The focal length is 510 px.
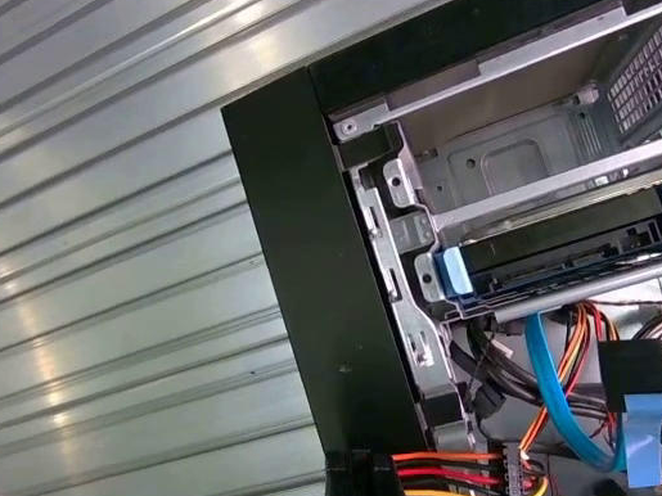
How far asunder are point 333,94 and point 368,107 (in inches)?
0.50

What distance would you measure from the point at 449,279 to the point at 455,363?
0.390ft

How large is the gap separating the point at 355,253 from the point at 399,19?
242 millimetres

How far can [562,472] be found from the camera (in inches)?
12.09

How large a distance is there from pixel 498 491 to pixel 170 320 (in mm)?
291

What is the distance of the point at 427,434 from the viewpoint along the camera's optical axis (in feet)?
0.541

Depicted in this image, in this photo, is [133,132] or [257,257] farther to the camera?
[133,132]

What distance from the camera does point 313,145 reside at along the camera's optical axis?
177 mm

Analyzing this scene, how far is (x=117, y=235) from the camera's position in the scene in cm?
40.1

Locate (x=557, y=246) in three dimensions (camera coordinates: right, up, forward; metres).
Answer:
(0.077, 0.001, 0.175)

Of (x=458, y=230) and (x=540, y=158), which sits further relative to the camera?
(x=540, y=158)

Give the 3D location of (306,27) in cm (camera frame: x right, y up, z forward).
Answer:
(-1.8, 15.6, 36.8)

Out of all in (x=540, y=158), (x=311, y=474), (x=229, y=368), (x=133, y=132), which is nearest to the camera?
(x=540, y=158)

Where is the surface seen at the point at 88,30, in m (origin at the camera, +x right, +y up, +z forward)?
(-0.197, 0.176, 0.414)

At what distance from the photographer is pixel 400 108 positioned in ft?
0.578

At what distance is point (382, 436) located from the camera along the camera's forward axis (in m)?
0.166

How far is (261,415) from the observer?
14.23 inches

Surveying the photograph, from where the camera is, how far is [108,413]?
394 millimetres

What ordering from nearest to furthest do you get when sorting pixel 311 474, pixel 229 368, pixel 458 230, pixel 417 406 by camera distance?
1. pixel 417 406
2. pixel 458 230
3. pixel 311 474
4. pixel 229 368

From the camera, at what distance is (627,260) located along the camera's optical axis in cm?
17.4

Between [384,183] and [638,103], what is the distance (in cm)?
15.9

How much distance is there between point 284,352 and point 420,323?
0.682ft

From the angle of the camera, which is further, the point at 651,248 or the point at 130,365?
the point at 130,365
